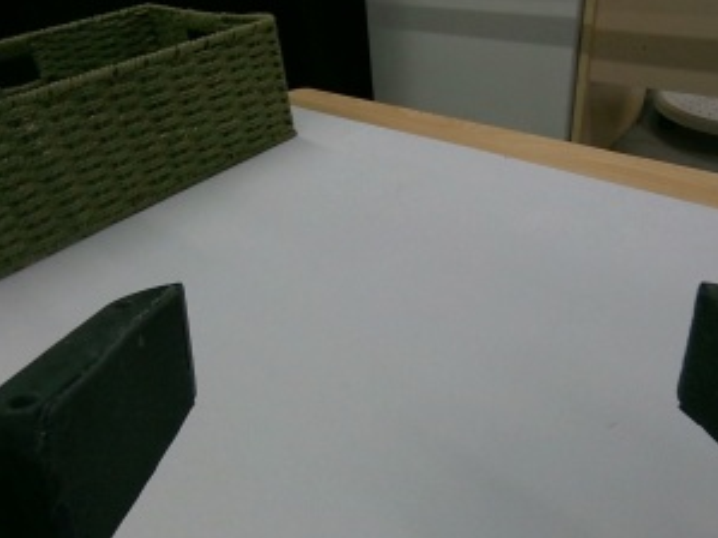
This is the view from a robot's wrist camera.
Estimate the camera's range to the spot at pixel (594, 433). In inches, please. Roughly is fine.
9 in
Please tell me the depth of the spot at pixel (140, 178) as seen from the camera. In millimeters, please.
464 mm
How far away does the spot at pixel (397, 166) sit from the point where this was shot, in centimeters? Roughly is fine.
48 cm
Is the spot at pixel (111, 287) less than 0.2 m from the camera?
nope
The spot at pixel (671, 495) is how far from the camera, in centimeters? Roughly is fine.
21 cm
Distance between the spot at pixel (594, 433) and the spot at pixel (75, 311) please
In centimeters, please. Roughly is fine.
34 cm
